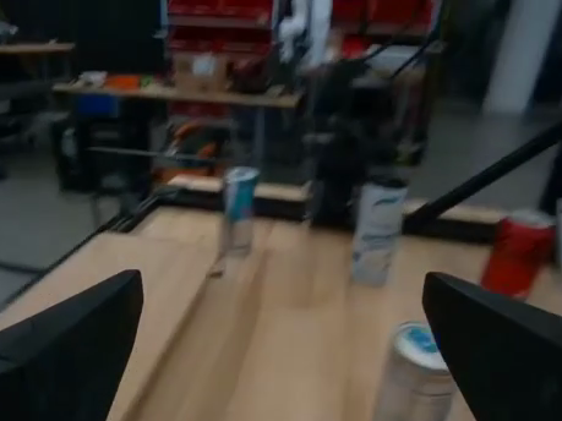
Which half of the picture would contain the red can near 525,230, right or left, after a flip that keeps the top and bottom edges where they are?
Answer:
Left
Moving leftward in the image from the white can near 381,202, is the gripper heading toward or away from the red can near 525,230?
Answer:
Away from
